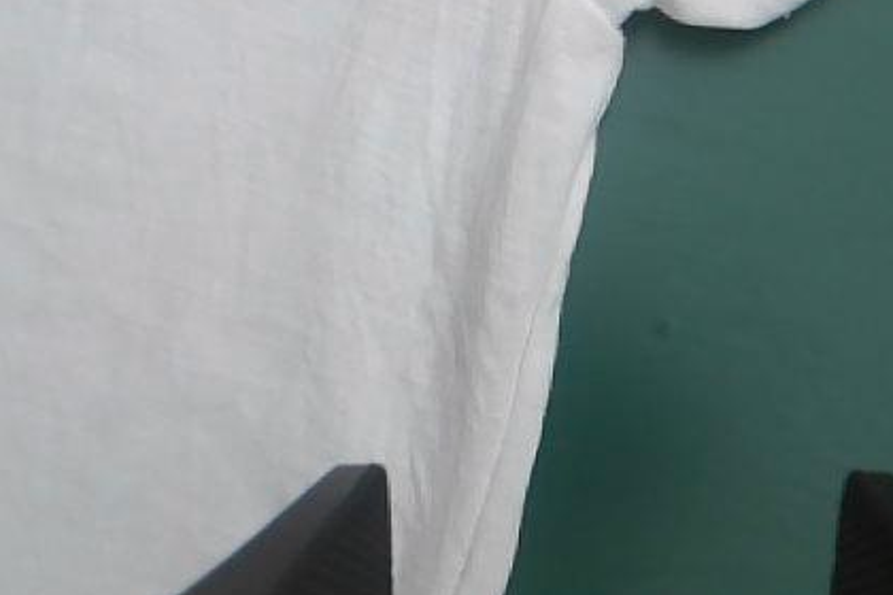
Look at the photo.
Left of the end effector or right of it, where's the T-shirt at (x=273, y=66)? left
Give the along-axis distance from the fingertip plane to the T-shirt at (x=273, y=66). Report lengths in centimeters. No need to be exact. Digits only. 14
